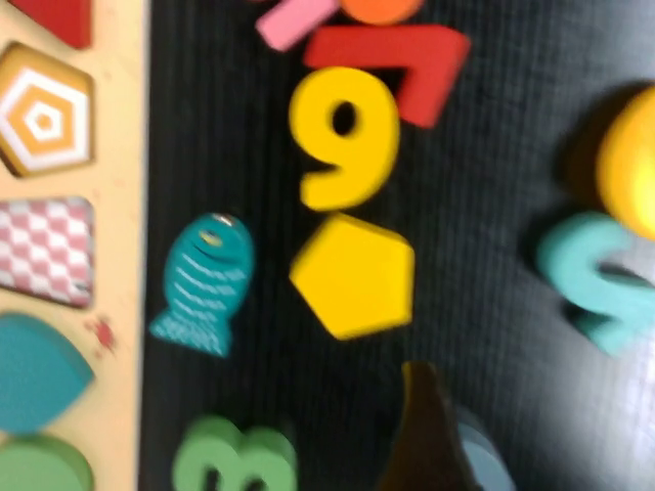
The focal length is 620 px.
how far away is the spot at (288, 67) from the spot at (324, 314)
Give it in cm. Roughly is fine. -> Straight-line distance, the spot at (324, 314) to the spot at (288, 67): 7 centimeters.
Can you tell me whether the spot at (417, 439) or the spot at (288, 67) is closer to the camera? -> Of the spot at (417, 439) and the spot at (288, 67), nearest the camera position is the spot at (417, 439).
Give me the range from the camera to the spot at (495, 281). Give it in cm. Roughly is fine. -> From the viewpoint of this photo, the spot at (495, 281) is 19 centimeters away.
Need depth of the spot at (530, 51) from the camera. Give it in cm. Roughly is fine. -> The spot at (530, 51) is at a depth of 18 centimeters.
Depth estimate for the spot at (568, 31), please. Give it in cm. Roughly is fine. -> The estimated depth of the spot at (568, 31) from the camera is 17 centimeters.
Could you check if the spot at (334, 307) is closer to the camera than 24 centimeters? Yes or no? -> yes
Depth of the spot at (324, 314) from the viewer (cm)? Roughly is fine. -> The camera sees the spot at (324, 314) at a depth of 18 centimeters.
